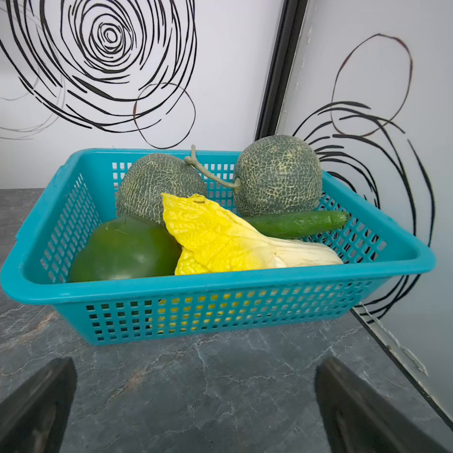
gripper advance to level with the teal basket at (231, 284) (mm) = 77
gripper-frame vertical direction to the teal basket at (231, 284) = down
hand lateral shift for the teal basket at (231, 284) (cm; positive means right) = 2.5
